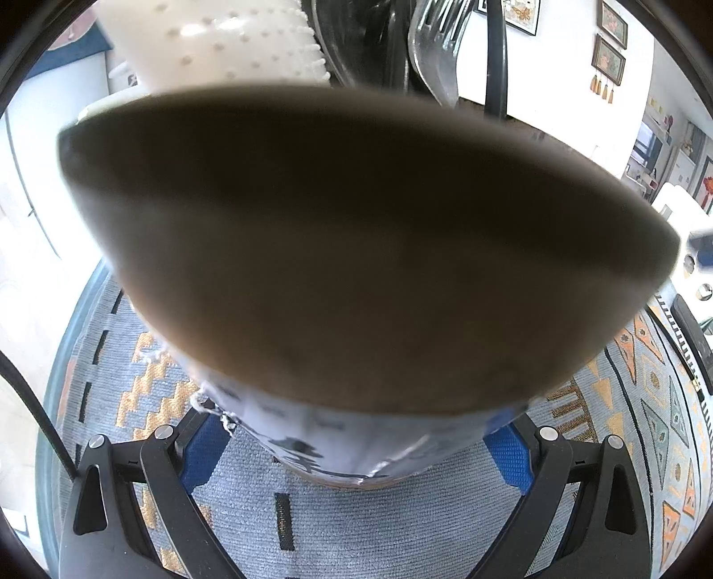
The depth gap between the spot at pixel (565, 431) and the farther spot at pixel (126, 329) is 2 cm.
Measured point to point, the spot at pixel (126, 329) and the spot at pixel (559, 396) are 25 cm apart.
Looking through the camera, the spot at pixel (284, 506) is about 8 cm away.
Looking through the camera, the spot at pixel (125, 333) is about 12 cm away.
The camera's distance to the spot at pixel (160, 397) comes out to 10 cm.
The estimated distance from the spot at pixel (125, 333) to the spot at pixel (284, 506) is 13 cm.
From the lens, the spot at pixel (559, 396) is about 12 cm away.
